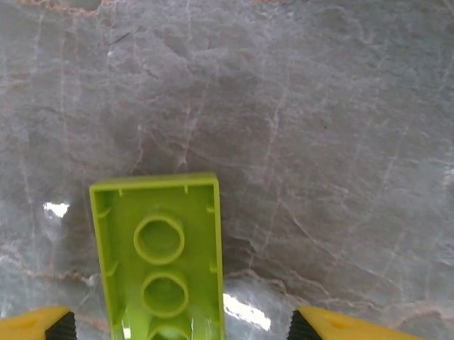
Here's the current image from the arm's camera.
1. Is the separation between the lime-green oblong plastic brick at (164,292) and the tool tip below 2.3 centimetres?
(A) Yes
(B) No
(A) Yes
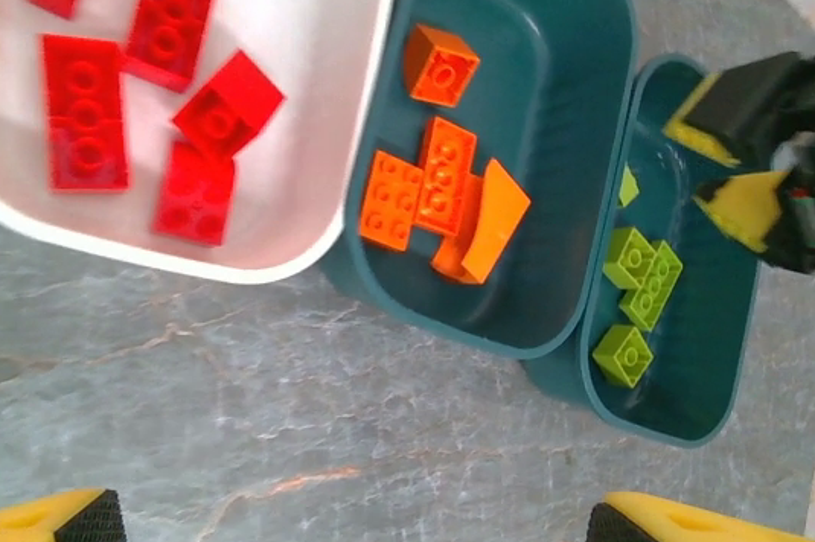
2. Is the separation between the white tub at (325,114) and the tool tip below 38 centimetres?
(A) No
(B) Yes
(B) Yes
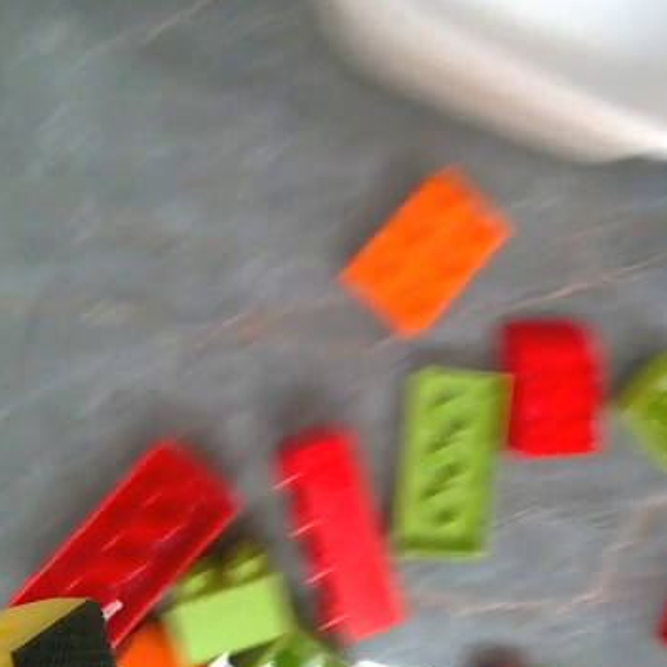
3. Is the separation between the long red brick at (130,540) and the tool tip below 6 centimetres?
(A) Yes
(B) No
(B) No
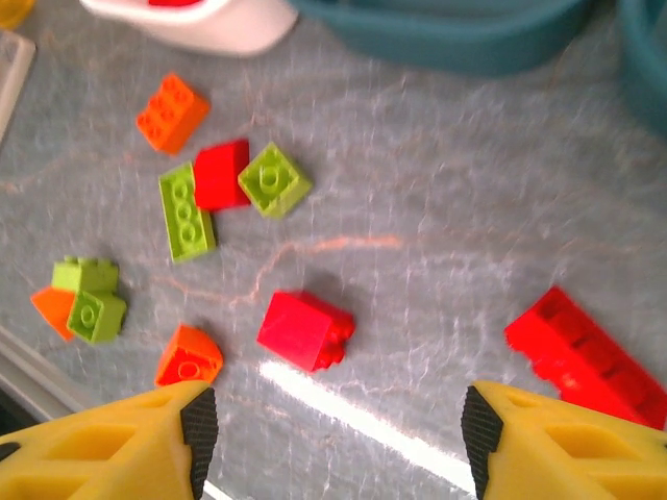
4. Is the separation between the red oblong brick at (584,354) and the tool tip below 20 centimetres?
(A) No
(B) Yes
(B) Yes
